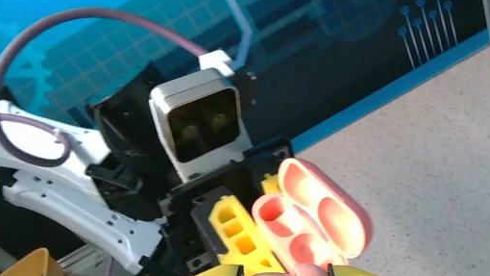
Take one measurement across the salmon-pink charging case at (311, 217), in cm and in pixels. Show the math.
Real size ~ 4.4 cm
Edges: (276, 255), (340, 187)
Apparent size = sqrt((340 - 276)**2 + (255 - 187)**2) = 93 px
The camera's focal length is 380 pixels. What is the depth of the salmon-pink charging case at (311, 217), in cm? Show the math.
Distance from the camera = focal length * real size / apparent size = 380 * 4.4 / 93 = 18.0 cm
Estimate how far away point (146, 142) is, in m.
0.30
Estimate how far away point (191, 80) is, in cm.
20.3
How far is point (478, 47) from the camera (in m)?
0.81
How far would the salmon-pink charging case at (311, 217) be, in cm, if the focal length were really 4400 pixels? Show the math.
Distance from the camera = focal length * real size / apparent size = 4400 * 4.4 / 93 = 208.2 cm
